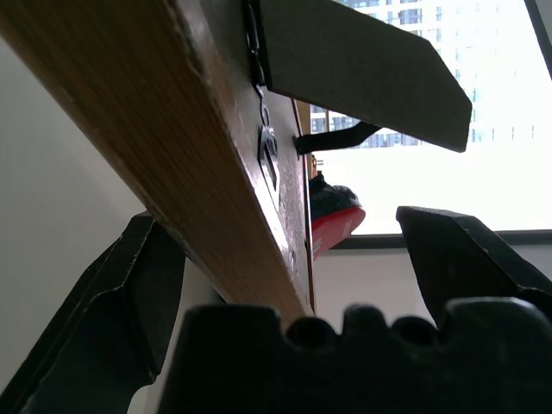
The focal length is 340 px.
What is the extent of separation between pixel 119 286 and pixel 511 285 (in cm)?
7.1

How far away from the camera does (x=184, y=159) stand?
6.1cm

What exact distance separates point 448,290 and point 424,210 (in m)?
0.023

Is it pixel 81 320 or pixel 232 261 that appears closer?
pixel 81 320

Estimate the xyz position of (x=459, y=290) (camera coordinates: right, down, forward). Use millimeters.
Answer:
(42, 19, 75)

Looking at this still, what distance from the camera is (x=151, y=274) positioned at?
0.072 m

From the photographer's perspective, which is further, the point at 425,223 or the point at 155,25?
the point at 425,223

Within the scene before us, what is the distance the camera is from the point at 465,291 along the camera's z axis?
73 millimetres

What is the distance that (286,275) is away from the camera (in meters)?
0.091

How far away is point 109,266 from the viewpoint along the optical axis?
2.59 inches

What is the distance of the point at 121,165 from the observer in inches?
2.38

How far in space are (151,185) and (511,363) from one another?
62 mm

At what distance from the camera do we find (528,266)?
6.4 centimetres

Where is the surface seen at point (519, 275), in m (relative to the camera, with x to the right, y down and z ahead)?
(0.046, 0.013, 0.062)

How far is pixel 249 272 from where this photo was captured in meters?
0.084

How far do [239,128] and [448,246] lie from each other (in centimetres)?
5.5

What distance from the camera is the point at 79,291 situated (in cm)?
6.1

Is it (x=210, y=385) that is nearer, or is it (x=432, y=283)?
(x=210, y=385)

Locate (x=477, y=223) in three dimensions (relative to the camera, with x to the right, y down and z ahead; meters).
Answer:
(0.047, 0.004, 0.077)

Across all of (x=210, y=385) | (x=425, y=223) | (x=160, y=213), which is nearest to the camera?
(x=210, y=385)

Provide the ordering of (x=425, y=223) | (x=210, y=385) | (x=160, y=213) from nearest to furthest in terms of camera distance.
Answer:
1. (x=210, y=385)
2. (x=160, y=213)
3. (x=425, y=223)

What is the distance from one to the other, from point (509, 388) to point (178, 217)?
57 mm
